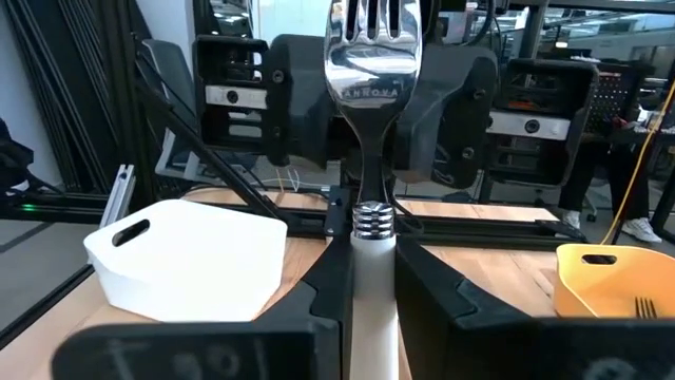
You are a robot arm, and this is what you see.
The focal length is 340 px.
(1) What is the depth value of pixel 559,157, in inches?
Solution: 6.3
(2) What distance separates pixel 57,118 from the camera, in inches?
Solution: 85.2
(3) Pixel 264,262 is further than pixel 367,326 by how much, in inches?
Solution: 10.8
